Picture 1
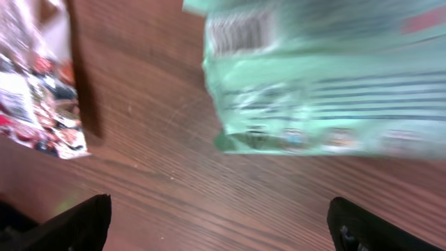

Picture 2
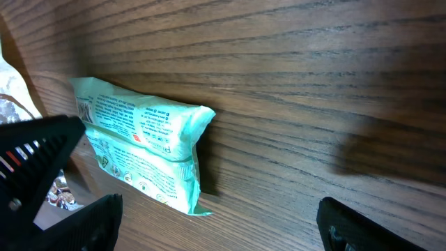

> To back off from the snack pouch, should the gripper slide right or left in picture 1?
Left
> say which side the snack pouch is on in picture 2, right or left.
Left
